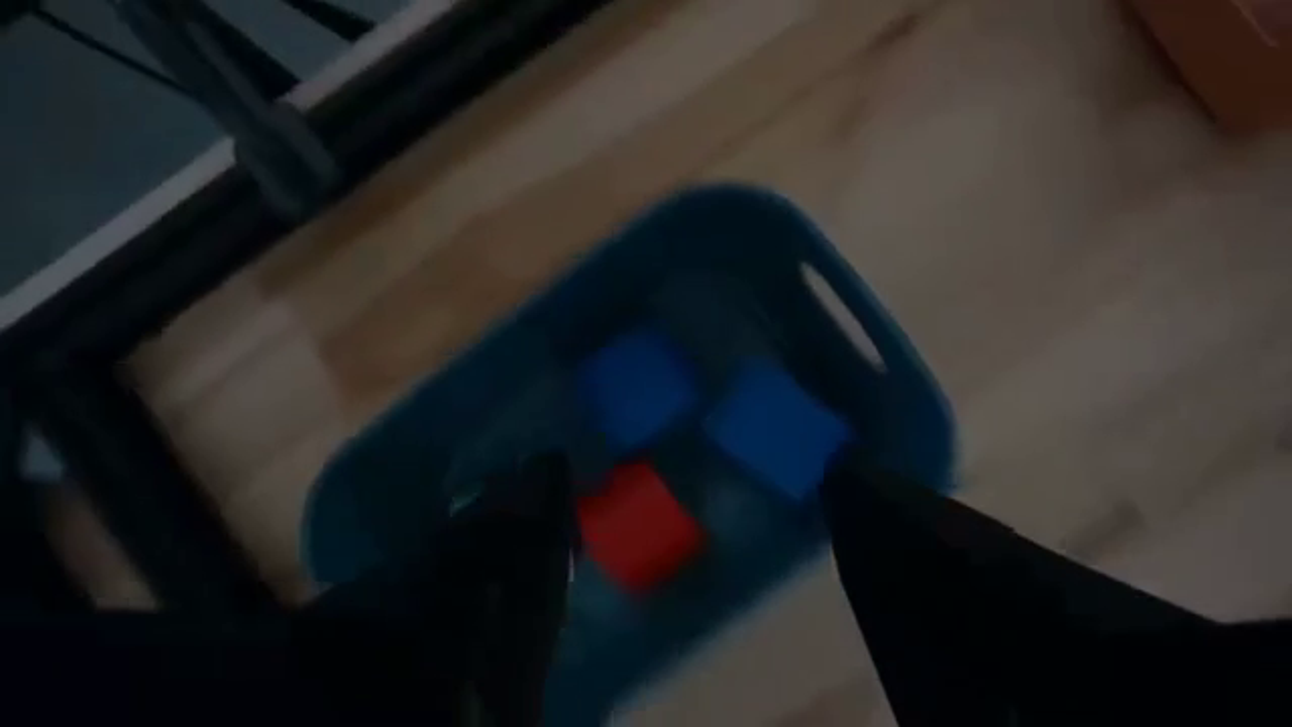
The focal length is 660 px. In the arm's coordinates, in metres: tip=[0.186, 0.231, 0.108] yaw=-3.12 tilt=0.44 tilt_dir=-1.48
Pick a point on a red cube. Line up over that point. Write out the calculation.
Red cube: at (642, 538)
Going straight down, the gripper lands at: (695, 456)
Gap right in the picture ≈ -0.016 m
Gap up in the picture ≈ -0.023 m
Picture right, in the arm's axes = (cos(yaw), sin(yaw)) = (cos(-3.12), sin(-3.12)) = (-1.000, -0.022)
Picture up, in the arm's axes = (-sin(yaw), cos(yaw)) = (0.022, -1.000)
Move = gap right × picture right + gap up × picture up = -0.016 × (-1.000, -0.022) + (-0.023) × (0.022, -1.000) = (0.015, 0.023) m
Target = tip + move = (0.186, 0.231) + (0.015, 0.023) = (0.201, 0.254) m
Distance to move = √(0.015² + 0.023²) = 0.027 m
Already lined up (within 0.02 m)? 0.027 ≥ 0.02, so no
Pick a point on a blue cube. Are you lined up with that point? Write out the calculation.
Blue cube: at (774, 427)
Going straight down, the gripper lands at: (695, 456)
Gap right in the picture ≈ 0.023 m
Gap up in the picture ≈ 0.010 m
Picture right, in the arm's axes = (cos(yaw), sin(yaw)) = (cos(-3.12), sin(-3.12)) = (-1.000, -0.022)
Picture up, in the arm's axes = (-sin(yaw), cos(yaw)) = (0.022, -1.000)
Move = gap right × picture right + gap up × picture up = 0.023 × (-1.000, -0.022) + 0.010 × (0.022, -1.000) = (-0.023, -0.011) m
Target = tip + move = (0.186, 0.231) + (-0.023, -0.011) = (0.163, 0.220) m
Distance to move = √((-0.023)² + (-0.011)²) = 0.025 m
Lined up (within 0.02 m)? 0.025 ≥ 0.02, so no
